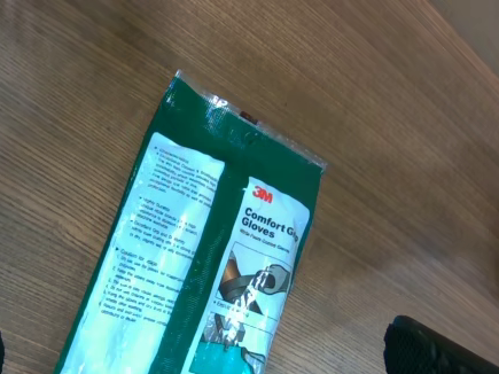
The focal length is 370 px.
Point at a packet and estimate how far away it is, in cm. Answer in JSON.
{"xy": [165, 351], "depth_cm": 22.1}
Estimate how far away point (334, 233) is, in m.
0.296
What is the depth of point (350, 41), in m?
0.326
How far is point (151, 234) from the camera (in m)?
0.226
